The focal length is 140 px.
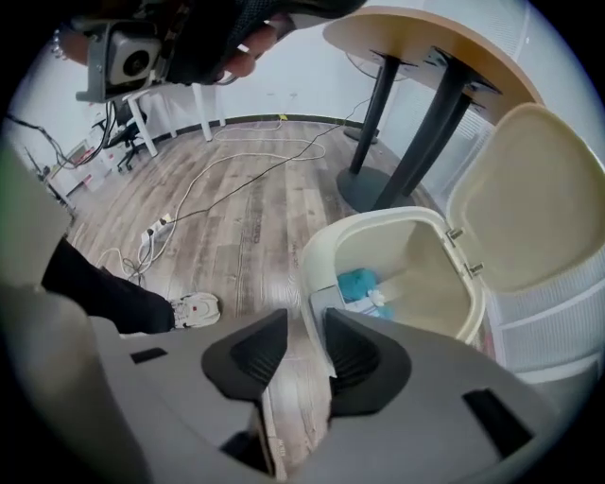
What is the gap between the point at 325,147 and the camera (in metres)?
1.05

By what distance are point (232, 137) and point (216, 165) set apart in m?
0.53

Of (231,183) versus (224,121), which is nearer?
(231,183)

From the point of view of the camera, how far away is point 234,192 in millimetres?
704

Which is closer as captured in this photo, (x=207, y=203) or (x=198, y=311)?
(x=198, y=311)

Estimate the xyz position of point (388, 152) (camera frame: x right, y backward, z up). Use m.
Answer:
(0.846, -1.211, 0.899)

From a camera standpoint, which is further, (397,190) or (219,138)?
(219,138)

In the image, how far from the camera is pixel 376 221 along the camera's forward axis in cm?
18.8

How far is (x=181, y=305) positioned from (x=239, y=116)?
75.11 inches

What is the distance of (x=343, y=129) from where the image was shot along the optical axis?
1.36 m

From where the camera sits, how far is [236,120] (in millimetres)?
1286

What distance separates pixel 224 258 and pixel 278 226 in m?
0.26

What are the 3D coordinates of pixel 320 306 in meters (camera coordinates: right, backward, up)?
(0.013, -0.120, -0.059)

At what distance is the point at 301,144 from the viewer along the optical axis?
1.05 metres

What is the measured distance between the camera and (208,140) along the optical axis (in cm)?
104.1

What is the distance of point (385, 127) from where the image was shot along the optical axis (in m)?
1.27

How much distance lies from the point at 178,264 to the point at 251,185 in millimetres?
534

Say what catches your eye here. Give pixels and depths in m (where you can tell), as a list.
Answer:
- cream trash bin [321,249]: 0.148 m
- power strip [156,231]
